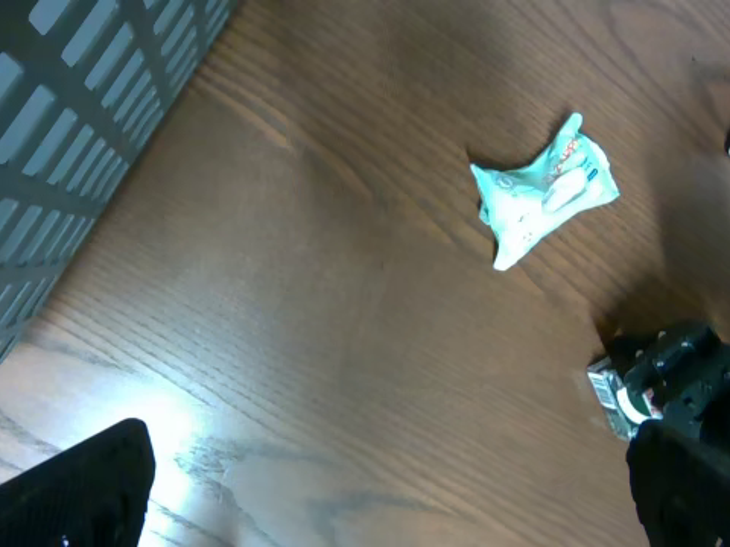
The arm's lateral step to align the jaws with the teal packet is 10.3 centimetres to the right.
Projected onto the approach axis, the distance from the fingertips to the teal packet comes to 26.9 centimetres.
